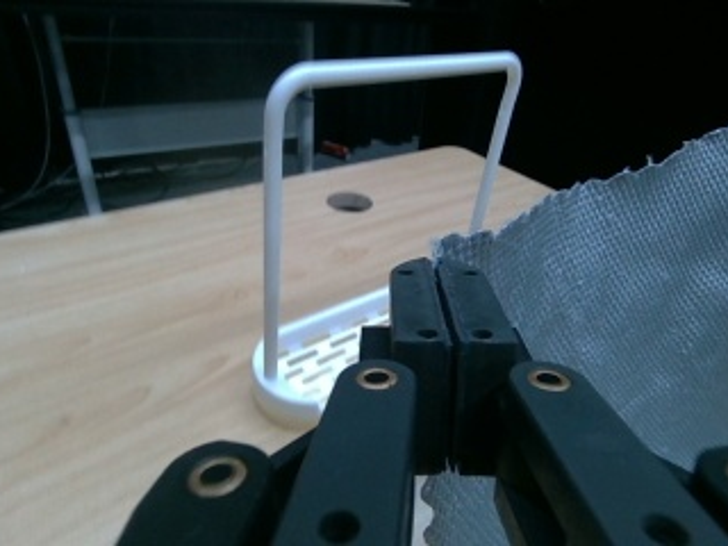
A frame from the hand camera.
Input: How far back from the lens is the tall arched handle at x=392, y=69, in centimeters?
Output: Approximately 21.0 centimeters
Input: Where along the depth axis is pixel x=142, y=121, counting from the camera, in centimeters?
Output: Approximately 154.5 centimeters
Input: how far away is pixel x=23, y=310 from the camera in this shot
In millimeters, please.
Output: Approximately 352 millimeters
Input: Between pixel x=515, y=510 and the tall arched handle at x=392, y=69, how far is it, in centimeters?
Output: Approximately 18.6 centimeters
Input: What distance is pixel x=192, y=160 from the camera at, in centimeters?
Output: Approximately 209.4 centimeters
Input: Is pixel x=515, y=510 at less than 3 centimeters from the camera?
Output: No
